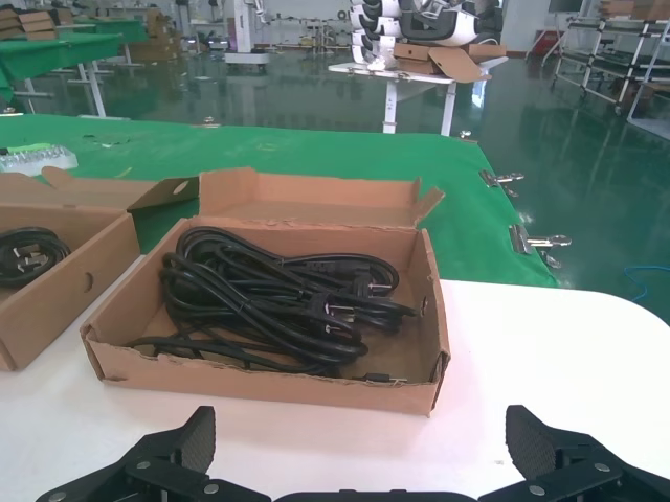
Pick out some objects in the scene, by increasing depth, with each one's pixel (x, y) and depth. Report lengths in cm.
brown cardboard box: [403, 372], 30.7 cm
black power cable: [224, 294], 33.1 cm
black power cable: [26, 253], 39.0 cm
brown cardboard box: [91, 217], 43.1 cm
metal clamp: [521, 243], 48.5 cm
green cloth: [469, 229], 51.9 cm
metal clamp: [491, 180], 65.5 cm
brown cardboard box: [460, 64], 160.7 cm
green cloth: [20, 60], 230.6 cm
brown cardboard box: [36, 36], 261.4 cm
brown cardboard box: [39, 16], 261.7 cm
metal shelf rack: [634, 68], 339.2 cm
green cloth: [130, 30], 473.5 cm

